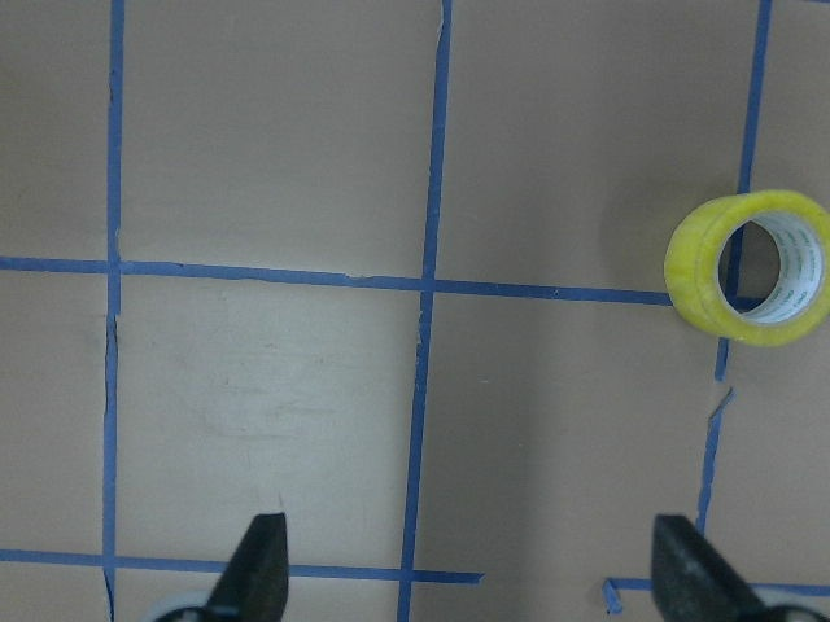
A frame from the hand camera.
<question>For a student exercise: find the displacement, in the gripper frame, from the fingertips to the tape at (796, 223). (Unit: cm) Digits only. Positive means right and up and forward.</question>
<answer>25.8, 9.1, 28.6</answer>
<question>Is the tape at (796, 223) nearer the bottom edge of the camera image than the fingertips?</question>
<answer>no</answer>
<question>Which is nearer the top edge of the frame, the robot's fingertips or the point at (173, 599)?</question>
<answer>the robot's fingertips</answer>
